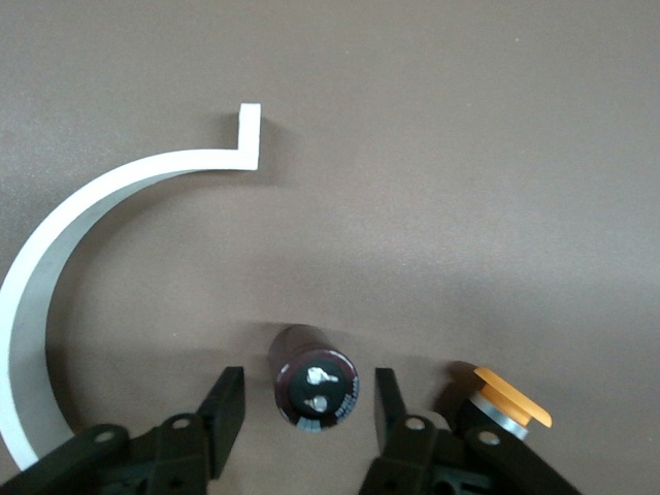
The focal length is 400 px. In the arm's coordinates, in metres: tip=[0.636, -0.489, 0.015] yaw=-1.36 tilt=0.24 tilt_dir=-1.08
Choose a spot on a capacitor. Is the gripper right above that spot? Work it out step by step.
Capacitor: pixel (317, 382)
Spot straight below the gripper: (308, 403)
Gap right in the picture ~ -0.002 m
Gap up in the picture ~ 0.020 m
Picture right, in the arm's axes = (cos(yaw), sin(yaw)) = (cos(-1.36), sin(-1.36)) = (0.209, -0.978)
Picture up, in the arm's axes = (-sin(yaw), cos(yaw)) = (0.978, 0.209)
Move = gap right * picture right + gap up * picture up = -0.002 * (0.209, -0.978) + 0.020 * (0.978, 0.209) = (0.019, 0.006) m
Goal = tip + move = (0.636, -0.489) + (0.019, 0.006) = (0.655, -0.483) m
Distance to move = sqrt(0.019**2 + 0.006**2) = 0.01992 m
Lined up (within 0.02 m)? 0.01992 < 0.02, so yes
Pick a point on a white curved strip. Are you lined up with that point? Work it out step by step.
White curved strip: pixel (33, 425)
Spot straight below the gripper: (308, 403)
Gap right in the picture ~ -0.100 m
Gap up in the picture ~ 0.003 m
Picture right, in the arm's axes = (cos(yaw), sin(yaw)) = (cos(-1.36), sin(-1.36)) = (0.209, -0.978)
Picture up, in the arm's axes = (-sin(yaw), cos(yaw)) = (0.978, 0.209)
Move = gap right * picture right + gap up * picture up = -0.100 * (0.209, -0.978) + 0.003 * (0.978, 0.209) = (-0.018, 0.098) m
Goal = tip + move = (0.636, -0.489) + (-0.018, 0.098) = (0.618, -0.391) m
Distance to move = sqrt((-0.018)**2 + 0.098**2) = 0.100 m
Lined up (within 0.02 m)? 0.100 >= 0.02, so no
